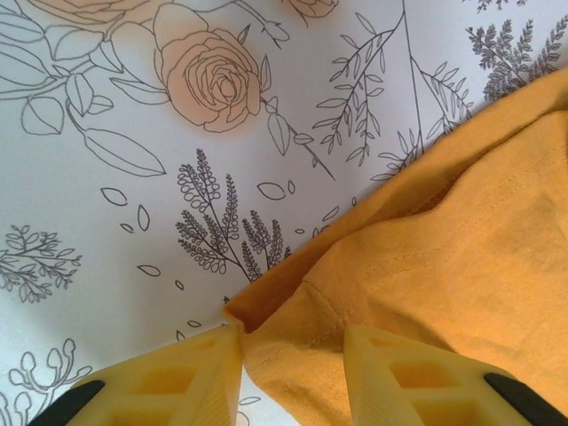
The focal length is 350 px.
Measured in 3D, the distance from the surface at 84,255 to the surface at 476,169 is 127 millimeters.
The depth of the surface at 122,375 is 66 millimeters.
Taking depth into account, the surface at 274,19 and the surface at 122,375 are 96 millimeters apart.
The nearer to the camera, of the surface at 33,64 and the surface at 476,169, is the surface at 33,64.
The z-distance from the camera to the surface at 274,19 is 97 millimeters.
The surface at 165,179 lies at roughly 92 millimeters from the camera.
Measured point to point, the surface at 387,48 and the surface at 165,179 are 81 millimeters apart.
